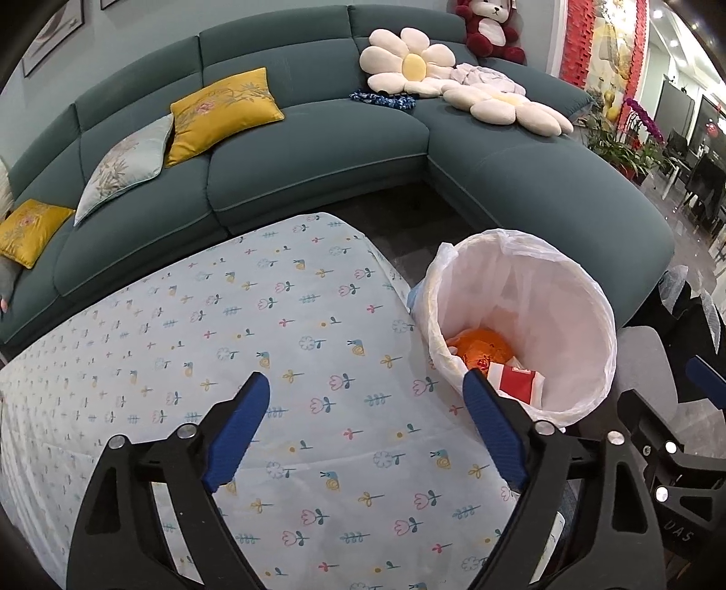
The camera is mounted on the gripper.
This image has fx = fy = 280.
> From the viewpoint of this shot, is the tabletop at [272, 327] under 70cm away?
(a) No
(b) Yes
b
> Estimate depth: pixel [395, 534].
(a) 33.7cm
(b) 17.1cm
b
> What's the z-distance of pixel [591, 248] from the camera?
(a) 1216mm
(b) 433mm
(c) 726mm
b
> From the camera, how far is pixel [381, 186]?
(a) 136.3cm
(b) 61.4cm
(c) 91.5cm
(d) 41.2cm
c
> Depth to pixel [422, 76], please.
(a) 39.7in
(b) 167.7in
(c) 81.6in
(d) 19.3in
a
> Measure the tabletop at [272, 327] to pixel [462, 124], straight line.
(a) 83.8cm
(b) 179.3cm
a
